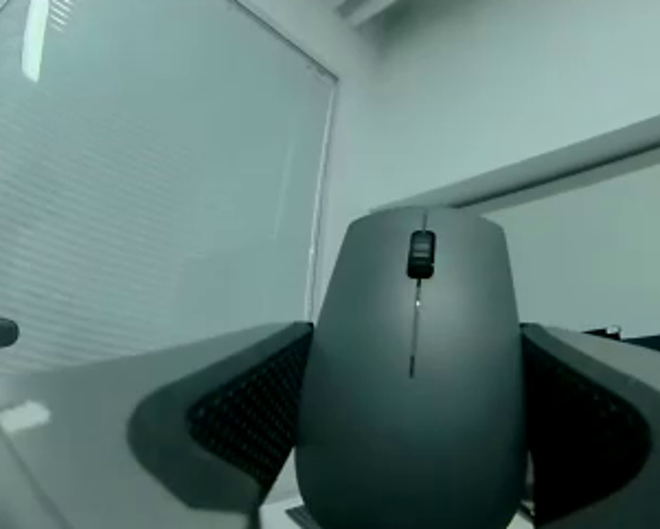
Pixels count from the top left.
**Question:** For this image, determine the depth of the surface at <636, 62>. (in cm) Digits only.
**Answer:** 60.7

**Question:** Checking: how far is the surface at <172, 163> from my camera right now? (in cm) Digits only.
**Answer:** 90.2

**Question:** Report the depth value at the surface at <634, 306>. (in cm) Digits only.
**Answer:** 71.3

